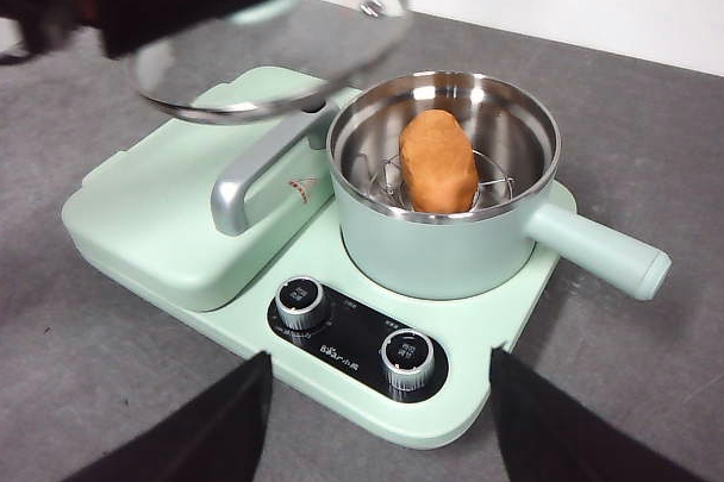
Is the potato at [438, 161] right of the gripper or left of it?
right
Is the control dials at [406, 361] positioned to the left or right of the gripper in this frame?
right
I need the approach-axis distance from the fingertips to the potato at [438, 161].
about 24.5 cm
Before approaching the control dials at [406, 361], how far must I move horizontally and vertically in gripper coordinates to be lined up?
right: 1.7 cm and down: 11.7 cm
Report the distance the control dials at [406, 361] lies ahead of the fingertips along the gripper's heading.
about 17.5 cm
